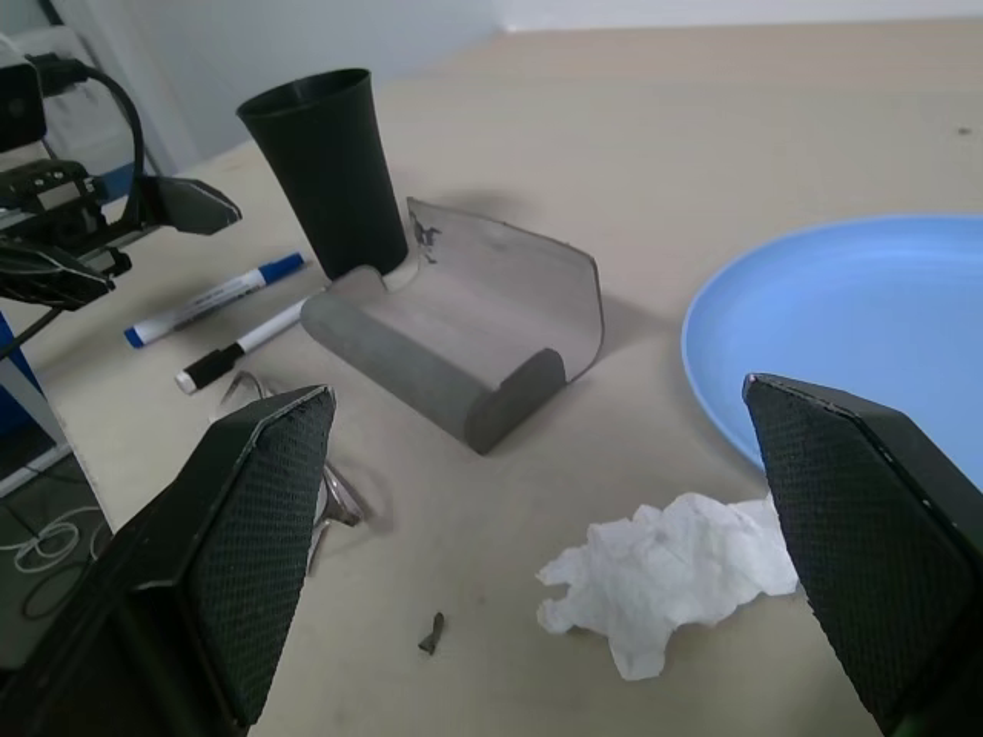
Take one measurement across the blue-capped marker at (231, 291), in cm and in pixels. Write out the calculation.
Physical span ~ 13.2 cm
Edges: (127, 341), (303, 257)
Apparent span = sqrt((303 - 127)**2 + (341 - 257)**2) = 195 px
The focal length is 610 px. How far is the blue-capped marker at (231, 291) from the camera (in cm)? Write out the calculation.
Distance = focal length * physical span / apparent span = 610 * 13.2 / 195 = 41.3 cm
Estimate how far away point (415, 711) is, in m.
0.184
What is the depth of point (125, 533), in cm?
6.0
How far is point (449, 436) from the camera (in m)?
0.272
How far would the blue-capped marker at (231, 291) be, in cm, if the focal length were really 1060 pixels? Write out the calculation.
Distance = focal length * physical span / apparent span = 1060 * 13.2 / 195 = 71.8 cm
